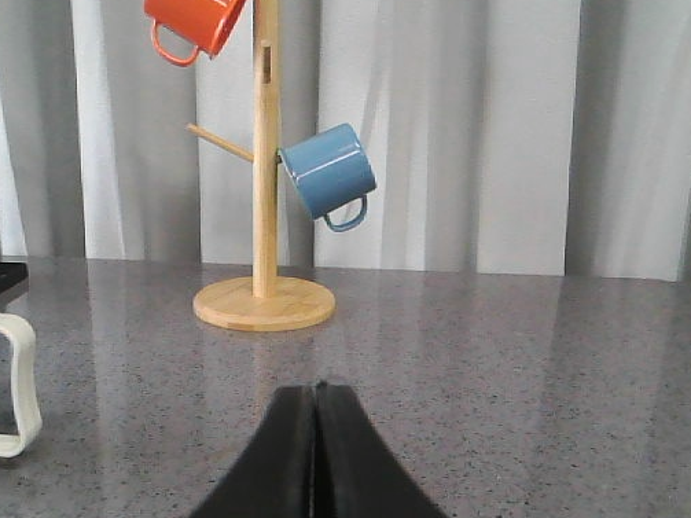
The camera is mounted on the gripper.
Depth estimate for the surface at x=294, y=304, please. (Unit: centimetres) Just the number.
61.0
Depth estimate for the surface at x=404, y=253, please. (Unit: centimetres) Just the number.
77.8
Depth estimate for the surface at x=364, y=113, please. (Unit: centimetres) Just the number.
73.2
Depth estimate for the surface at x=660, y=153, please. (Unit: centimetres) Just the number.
72.9
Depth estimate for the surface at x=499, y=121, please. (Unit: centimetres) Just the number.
73.2
